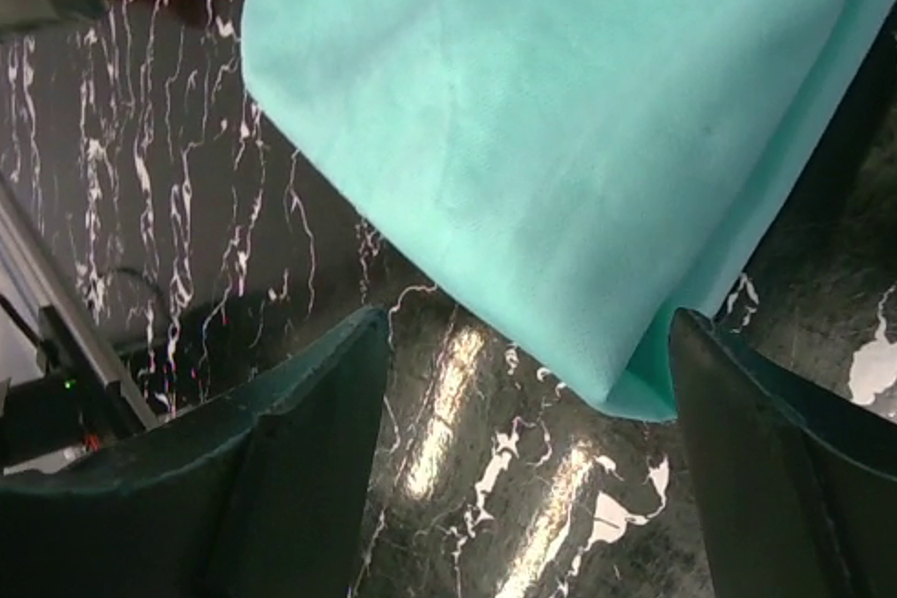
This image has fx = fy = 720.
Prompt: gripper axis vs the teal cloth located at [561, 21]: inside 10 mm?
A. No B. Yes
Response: A

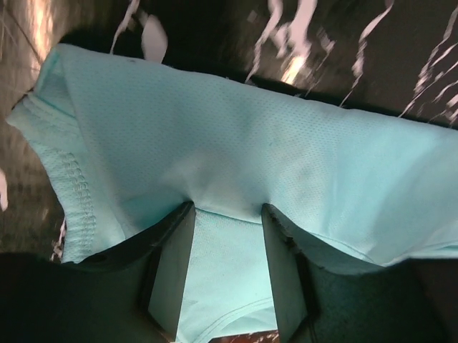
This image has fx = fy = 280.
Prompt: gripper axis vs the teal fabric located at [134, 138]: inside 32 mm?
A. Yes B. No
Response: B

